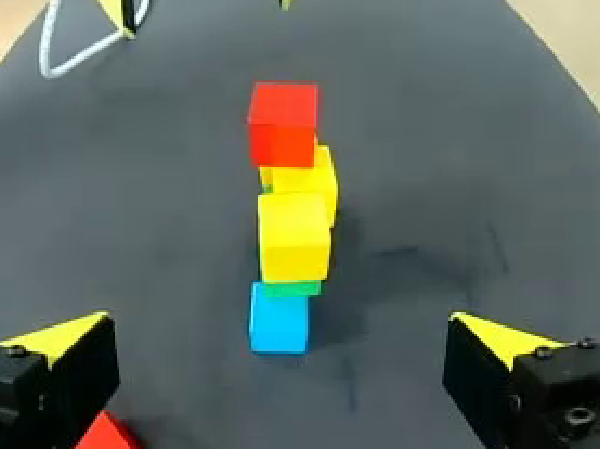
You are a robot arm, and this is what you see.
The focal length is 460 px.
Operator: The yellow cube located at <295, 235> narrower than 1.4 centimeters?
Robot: no
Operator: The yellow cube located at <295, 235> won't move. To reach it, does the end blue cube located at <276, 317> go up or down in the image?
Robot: up
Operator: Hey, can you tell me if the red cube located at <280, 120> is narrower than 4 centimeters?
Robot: yes
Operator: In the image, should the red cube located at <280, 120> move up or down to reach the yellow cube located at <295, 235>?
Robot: down
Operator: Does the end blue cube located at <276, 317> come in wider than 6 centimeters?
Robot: no
